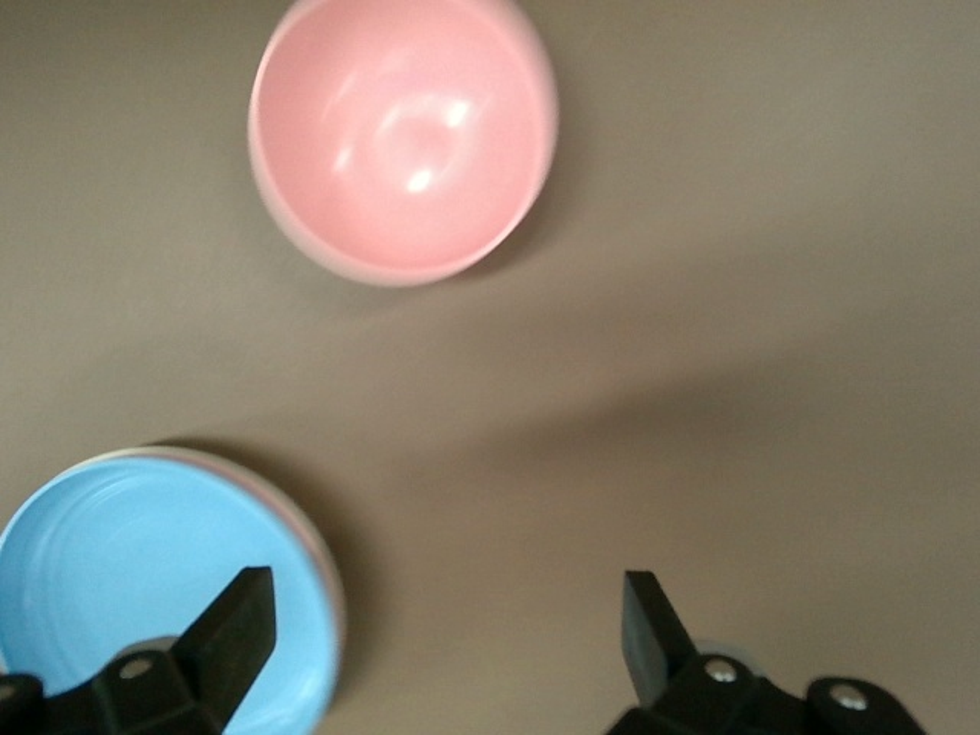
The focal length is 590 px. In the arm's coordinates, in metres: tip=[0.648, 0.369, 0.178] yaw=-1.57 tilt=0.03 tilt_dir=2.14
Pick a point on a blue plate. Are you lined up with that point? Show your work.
Blue plate: pixel (124, 547)
Where the gripper would land: (481, 430)
Error right in the image ~ -0.209 m
Error up in the image ~ -0.064 m
Image right, in the arm's axes = (cos(yaw), sin(yaw)) = (cos(-1.57), sin(-1.57)) = (0.001, -1.000)
Image up, in the arm's axes = (-sin(yaw), cos(yaw)) = (1.000, 0.001)
Move = error right * image right + error up * image up = -0.209 * (0.001, -1.000) + (-0.064) * (1.000, 0.001) = (-0.064, 0.209) m
Target = tip + move = (0.648, 0.369) + (-0.064, 0.209) = (0.584, 0.578) m
Distance to move = sqrt((-0.064)**2 + 0.209**2) = 0.219 m
Lined up (within 0.02 m)? 0.219 >= 0.02, so no
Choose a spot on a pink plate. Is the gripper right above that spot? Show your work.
Pink plate: pixel (403, 115)
Where the gripper would land: (481, 430)
Error right in the image ~ -0.036 m
Error up in the image ~ 0.172 m
Image right, in the arm's axes = (cos(yaw), sin(yaw)) = (cos(-1.57), sin(-1.57)) = (0.001, -1.000)
Image up, in the arm's axes = (-sin(yaw), cos(yaw)) = (1.000, 0.001)
Move = error right * image right + error up * image up = -0.036 * (0.001, -1.000) + 0.172 * (1.000, 0.001) = (0.172, 0.036) m
Target = tip + move = (0.648, 0.369) + (0.172, 0.036) = (0.820, 0.405) m
Distance to move = sqrt(0.172**2 + 0.036**2) = 0.176 m
Lined up (within 0.02 m)? 0.176 >= 0.02, so no
